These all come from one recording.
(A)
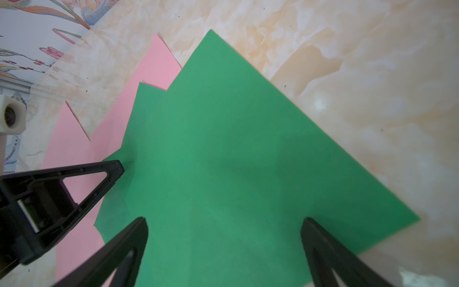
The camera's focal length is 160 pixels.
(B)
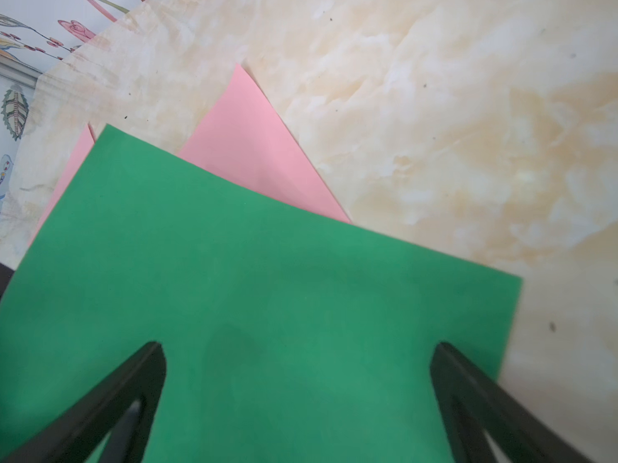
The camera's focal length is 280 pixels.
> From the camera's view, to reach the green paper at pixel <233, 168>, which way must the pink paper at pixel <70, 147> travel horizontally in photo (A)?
right
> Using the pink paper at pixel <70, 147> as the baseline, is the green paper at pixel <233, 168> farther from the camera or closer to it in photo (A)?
closer
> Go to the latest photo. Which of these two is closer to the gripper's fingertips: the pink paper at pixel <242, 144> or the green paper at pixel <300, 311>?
green paper
